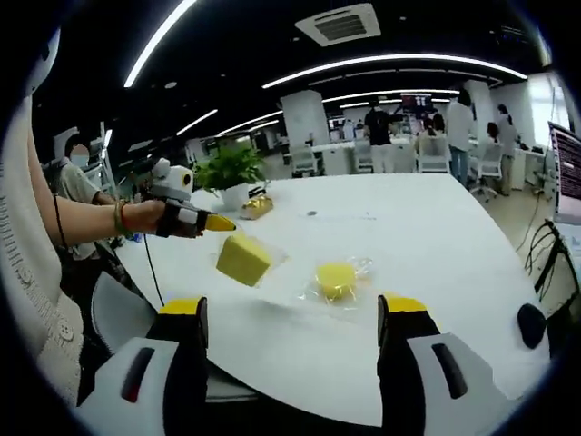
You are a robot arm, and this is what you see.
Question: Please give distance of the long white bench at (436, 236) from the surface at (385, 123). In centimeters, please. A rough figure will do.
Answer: about 264 cm

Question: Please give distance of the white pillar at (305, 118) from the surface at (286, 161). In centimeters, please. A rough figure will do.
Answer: about 150 cm

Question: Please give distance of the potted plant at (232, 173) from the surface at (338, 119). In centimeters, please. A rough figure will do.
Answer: about 552 cm

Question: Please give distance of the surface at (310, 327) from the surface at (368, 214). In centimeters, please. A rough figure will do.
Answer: about 46 cm

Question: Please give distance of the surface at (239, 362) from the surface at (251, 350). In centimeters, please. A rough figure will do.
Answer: about 3 cm

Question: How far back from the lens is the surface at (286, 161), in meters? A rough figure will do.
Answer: about 5.11 m

